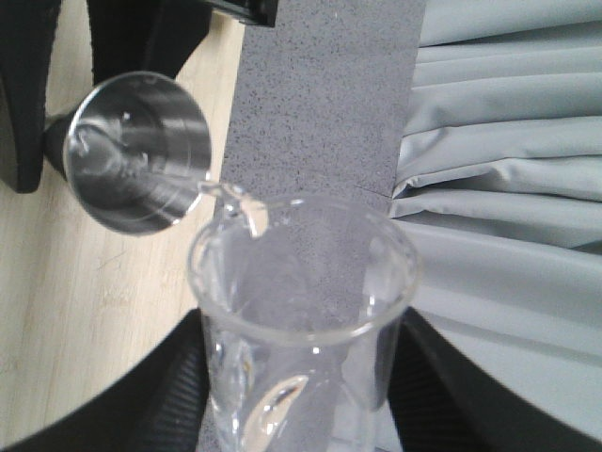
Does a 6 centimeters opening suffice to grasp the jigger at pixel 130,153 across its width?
yes

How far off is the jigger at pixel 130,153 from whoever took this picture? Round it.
15 centimeters

